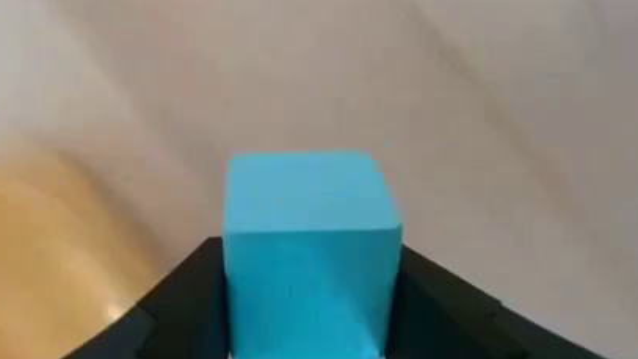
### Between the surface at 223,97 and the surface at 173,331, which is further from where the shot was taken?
Of the two, the surface at 173,331 and the surface at 223,97, the farther is the surface at 223,97.

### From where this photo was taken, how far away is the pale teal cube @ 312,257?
The pale teal cube @ 312,257 sits 0.083 metres from the camera.

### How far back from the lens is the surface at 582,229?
Along the camera's viewing axis, the surface at 582,229 is 0.159 metres out.

